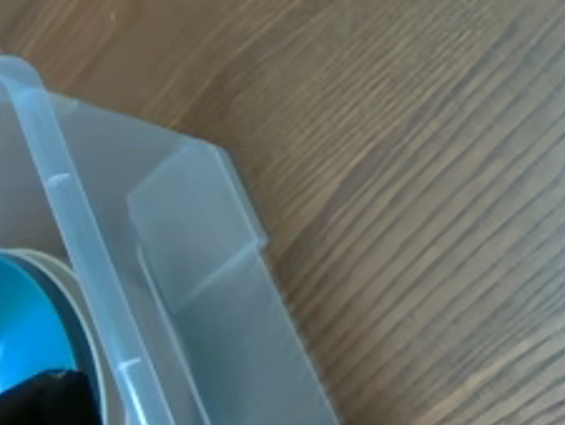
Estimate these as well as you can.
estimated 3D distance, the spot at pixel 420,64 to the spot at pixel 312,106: 6.7cm
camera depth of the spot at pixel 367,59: 41.9cm
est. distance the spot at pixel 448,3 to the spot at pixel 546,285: 14.6cm
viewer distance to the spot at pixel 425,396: 39.1cm
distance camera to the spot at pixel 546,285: 35.6cm
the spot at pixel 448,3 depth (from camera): 39.2cm
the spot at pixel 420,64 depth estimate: 40.0cm
